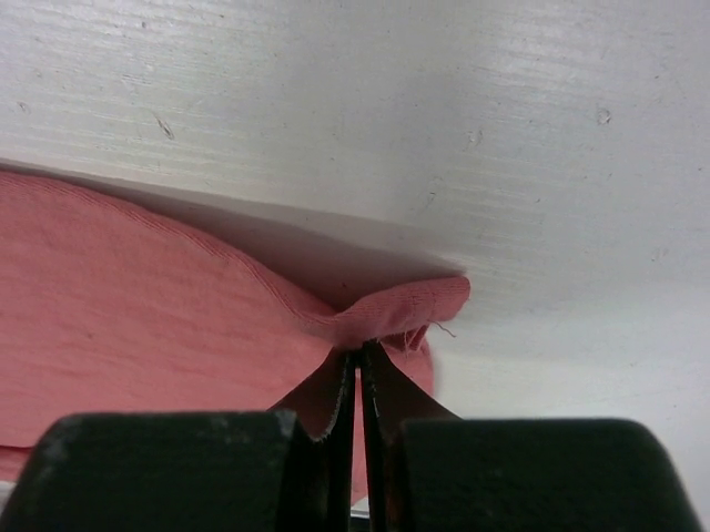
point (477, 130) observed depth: 8.8 cm
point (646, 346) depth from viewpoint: 14.9 cm
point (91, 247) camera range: 12.7 cm
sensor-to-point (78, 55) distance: 8.2 cm
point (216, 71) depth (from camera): 8.3 cm
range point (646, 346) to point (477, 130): 11.1 cm
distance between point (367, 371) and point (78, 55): 8.8 cm
